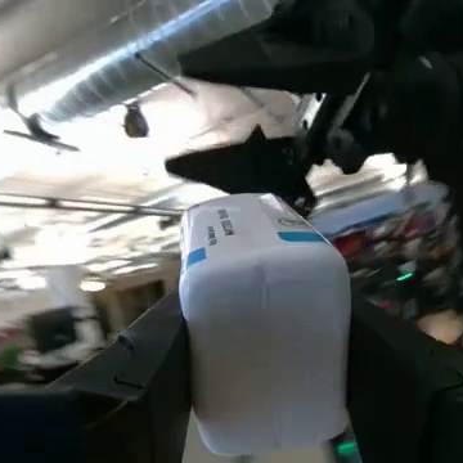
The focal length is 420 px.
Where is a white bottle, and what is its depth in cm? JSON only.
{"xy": [265, 282], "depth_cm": 8.4}
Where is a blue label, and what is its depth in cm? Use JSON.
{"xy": [297, 237], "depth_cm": 9.2}
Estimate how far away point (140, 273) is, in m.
4.97
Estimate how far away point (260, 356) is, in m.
0.09
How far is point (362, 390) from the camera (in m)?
0.09
